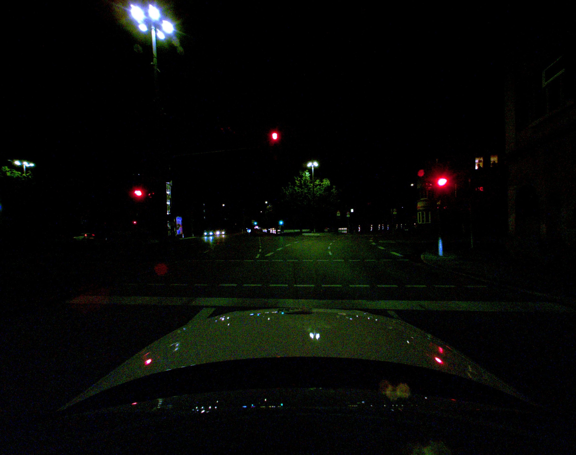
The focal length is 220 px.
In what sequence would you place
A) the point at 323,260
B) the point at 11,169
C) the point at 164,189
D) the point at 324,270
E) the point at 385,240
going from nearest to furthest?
the point at 324,270, the point at 323,260, the point at 385,240, the point at 11,169, the point at 164,189

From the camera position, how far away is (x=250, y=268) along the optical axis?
8.21 metres

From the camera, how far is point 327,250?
43.6 feet

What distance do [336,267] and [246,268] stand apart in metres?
3.35

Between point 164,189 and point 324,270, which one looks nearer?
point 324,270

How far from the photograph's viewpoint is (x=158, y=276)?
7167mm

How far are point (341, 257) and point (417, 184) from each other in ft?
84.0

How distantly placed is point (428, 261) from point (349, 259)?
312 centimetres

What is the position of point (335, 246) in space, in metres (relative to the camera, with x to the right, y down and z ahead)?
(3.26, 1.45, 16.02)

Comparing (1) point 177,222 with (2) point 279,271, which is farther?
(1) point 177,222

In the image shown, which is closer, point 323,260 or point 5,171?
point 323,260

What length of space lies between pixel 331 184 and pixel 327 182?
448cm

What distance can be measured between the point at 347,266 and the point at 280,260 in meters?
3.05

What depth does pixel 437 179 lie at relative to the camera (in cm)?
2739

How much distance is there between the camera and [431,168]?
380 inches

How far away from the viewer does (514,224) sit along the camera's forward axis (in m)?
8.30

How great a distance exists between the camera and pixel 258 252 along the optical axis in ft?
43.8

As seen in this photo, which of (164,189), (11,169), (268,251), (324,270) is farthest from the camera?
(164,189)

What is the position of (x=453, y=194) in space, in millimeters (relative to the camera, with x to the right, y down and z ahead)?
(6825, -1308, 9126)

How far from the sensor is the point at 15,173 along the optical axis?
29.6 meters

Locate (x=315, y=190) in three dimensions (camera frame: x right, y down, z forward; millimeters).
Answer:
(4581, -7006, 42739)

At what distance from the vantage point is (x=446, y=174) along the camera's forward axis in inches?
1062

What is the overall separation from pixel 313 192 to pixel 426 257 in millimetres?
29482
